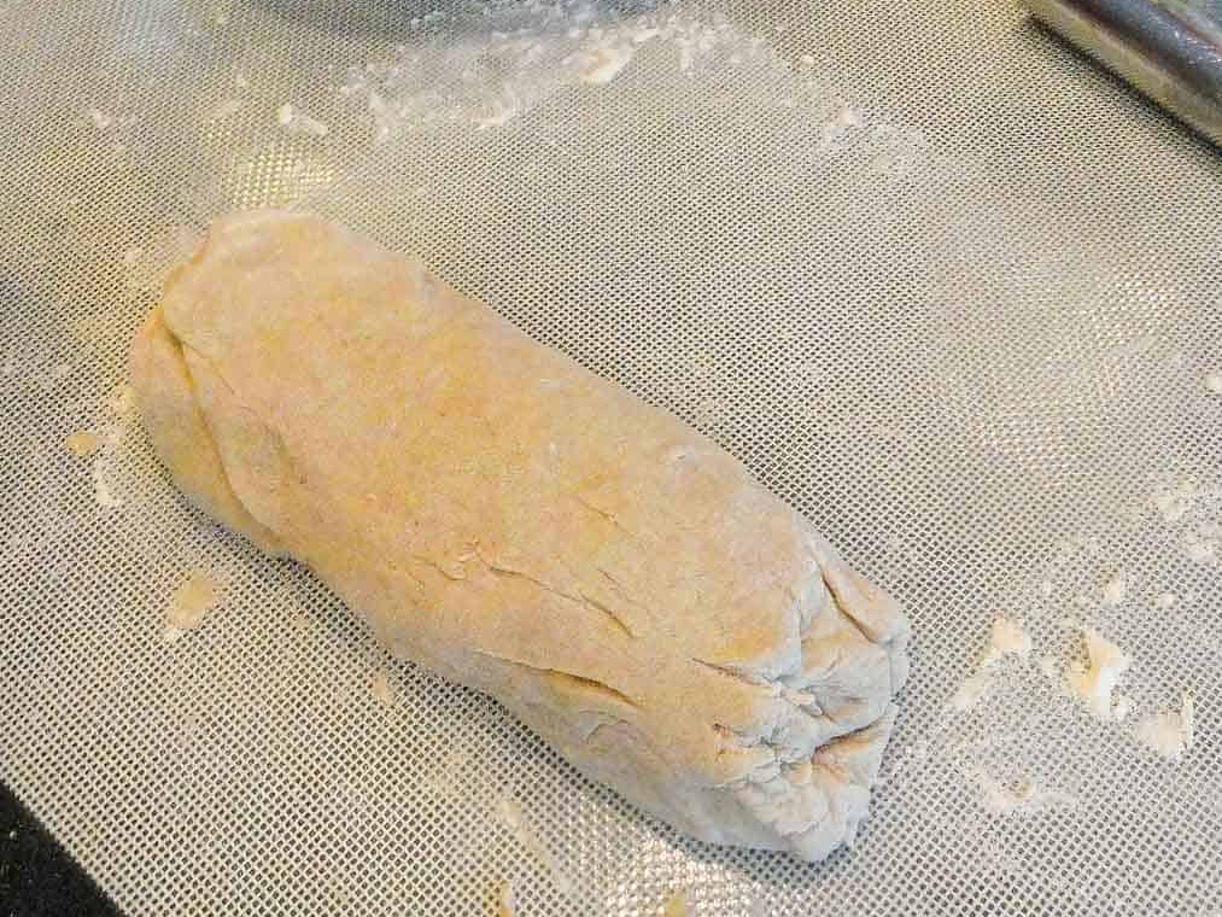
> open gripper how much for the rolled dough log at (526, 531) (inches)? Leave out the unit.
3.2
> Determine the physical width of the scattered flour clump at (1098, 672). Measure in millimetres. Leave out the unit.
14
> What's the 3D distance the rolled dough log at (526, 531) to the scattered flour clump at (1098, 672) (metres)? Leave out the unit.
0.157
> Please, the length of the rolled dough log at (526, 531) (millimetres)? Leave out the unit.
208
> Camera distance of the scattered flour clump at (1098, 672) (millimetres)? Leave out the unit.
424
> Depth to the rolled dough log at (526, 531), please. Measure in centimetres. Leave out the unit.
38.0
